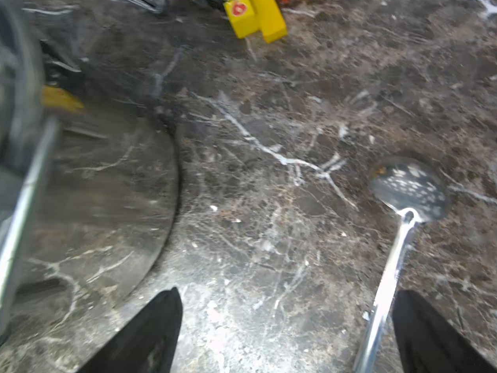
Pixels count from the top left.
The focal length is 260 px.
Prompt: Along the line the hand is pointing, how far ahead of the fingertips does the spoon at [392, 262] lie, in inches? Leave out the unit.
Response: 4.0

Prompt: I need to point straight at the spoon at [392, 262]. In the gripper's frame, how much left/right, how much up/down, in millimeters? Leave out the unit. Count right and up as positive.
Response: [+93, -96]

